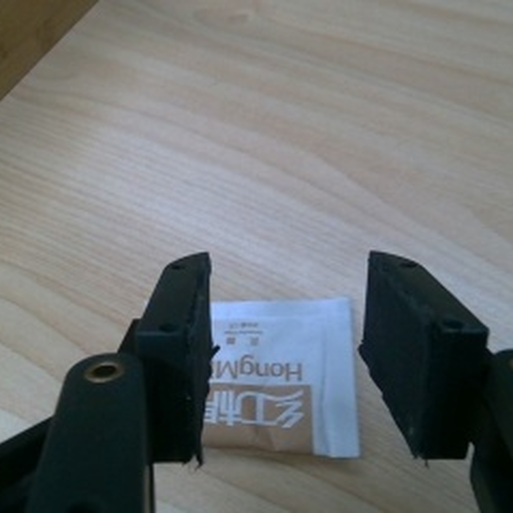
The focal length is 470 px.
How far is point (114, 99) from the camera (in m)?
0.214
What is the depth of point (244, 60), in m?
0.215
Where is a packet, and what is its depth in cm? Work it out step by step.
Pixel: (278, 400)
Endpoints: (281, 302), (281, 449)
Size in the image = 449 - 302 = 147 px
Physical size ≈ 4.7 cm
Distance from the camera = focal length · physical size / size in the image = 470 · 4.7 / 147 = 15.0 cm
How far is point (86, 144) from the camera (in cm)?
20.3
